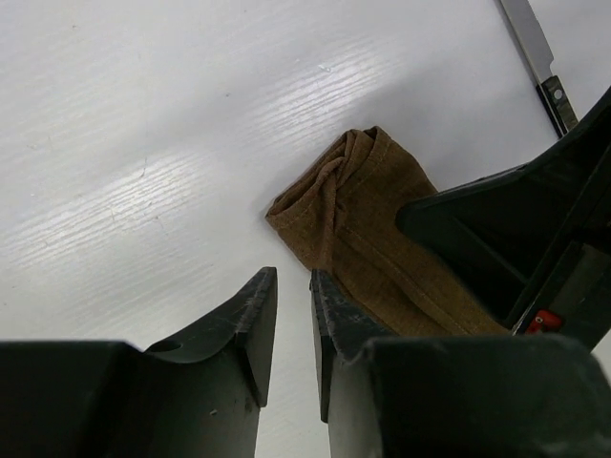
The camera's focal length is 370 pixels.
Please verify whether the lens is less than 0.1 meters from the spot at (297, 248). (Y/N)
Answer: N
Depth estimate for the knife at pixel (535, 49), please. Give it in m. Just the number.
Answer: 0.249
Of the spot at (355, 24) and the spot at (533, 301), which is a longer way from the camera?
Answer: spot at (355, 24)
Estimate the camera's range to the spot at (187, 223). Give it in m. Just the number.
Answer: 0.226
please estimate depth for the spot at (101, 285)
Give it in m. Just the number.
Answer: 0.221
